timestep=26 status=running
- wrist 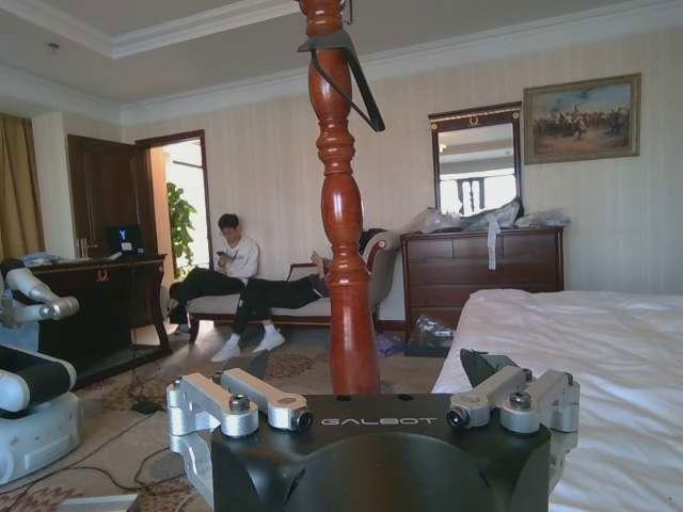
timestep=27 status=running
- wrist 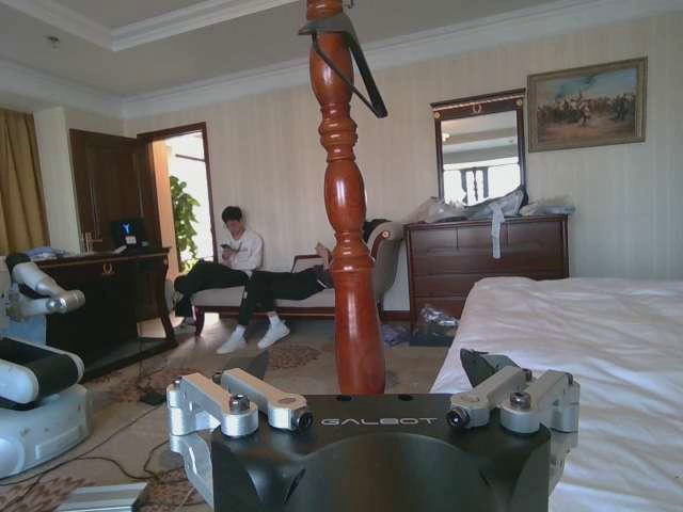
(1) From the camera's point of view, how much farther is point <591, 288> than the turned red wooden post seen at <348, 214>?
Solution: 0.67m
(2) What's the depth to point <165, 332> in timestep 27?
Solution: 3.35m
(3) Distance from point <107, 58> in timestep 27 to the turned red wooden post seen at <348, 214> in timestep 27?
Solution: 3.86m
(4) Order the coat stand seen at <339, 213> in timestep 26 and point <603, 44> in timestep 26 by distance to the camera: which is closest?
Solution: the coat stand seen at <339, 213> in timestep 26
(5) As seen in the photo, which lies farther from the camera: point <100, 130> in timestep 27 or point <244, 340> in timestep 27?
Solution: point <100, 130> in timestep 27
